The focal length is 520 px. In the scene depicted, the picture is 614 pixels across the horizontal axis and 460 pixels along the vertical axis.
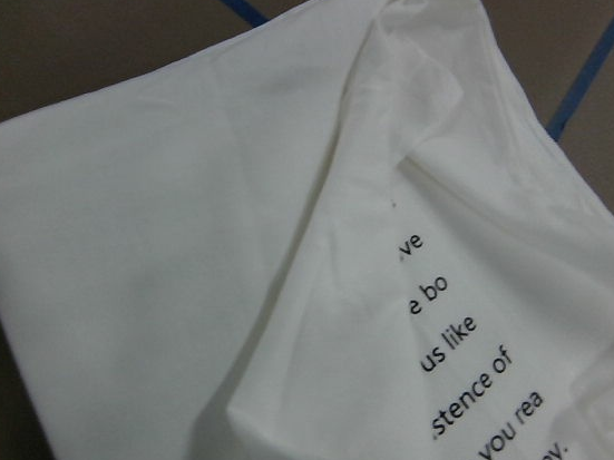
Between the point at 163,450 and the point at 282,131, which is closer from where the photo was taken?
the point at 163,450

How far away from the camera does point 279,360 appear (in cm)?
19.7

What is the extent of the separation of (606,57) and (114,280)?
32.7cm

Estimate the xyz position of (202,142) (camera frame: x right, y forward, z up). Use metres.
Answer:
(-0.041, 0.204, 0.035)

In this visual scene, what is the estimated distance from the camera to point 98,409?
0.581ft

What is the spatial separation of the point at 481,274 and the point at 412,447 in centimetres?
9.0

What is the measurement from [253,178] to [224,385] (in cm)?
8.0

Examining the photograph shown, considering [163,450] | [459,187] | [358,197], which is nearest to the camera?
[163,450]

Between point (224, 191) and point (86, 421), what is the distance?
0.10 m

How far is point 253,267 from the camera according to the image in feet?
0.67

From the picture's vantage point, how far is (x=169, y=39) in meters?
0.26

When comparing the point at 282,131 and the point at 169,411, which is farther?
the point at 282,131

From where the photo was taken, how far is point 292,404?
19.5cm

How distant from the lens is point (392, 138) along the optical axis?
24.6 centimetres

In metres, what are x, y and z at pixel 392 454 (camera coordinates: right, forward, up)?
(0.034, 0.203, -0.089)

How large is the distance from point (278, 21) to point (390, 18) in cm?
5.6

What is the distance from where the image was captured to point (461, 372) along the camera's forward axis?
233 millimetres

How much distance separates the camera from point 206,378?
18.8 cm

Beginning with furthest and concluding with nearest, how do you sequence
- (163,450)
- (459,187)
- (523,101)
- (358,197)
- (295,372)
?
(523,101) > (459,187) > (358,197) > (295,372) > (163,450)

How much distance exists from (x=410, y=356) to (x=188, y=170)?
121 millimetres

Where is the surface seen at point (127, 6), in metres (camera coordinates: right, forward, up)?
(-0.089, 0.257, 0.112)

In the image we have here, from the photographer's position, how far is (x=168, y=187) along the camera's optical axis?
0.647 feet
